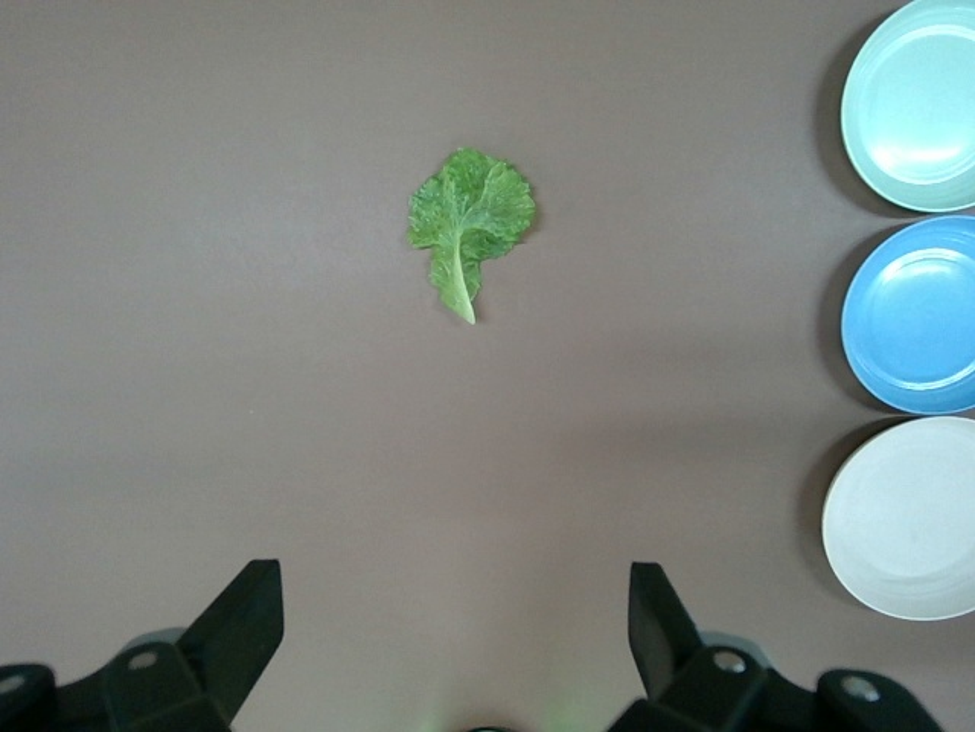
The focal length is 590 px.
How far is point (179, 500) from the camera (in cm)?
67.2
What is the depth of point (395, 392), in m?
0.642
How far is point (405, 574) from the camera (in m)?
0.674
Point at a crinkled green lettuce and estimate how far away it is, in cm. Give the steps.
Position in the image: (473, 212)
Opposite edges: (431, 279), (500, 160)
Size in pixels = sqrt((500 - 431)^2 + (279 - 160)^2) = 138 px
Physical size ≈ 13.7 cm
Distance = focal length * physical size / size in pixels = 590 * 13.7 / 138 = 58.6 cm
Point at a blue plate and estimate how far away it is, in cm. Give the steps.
Position in the image: (908, 308)
Opposite edges: (907, 226), (907, 410)
Size in pixels = 410 - 226 = 184 px
Physical size ≈ 18.7 cm
Distance = focal length * physical size / size in pixels = 590 * 18.7 / 184 = 60.0 cm
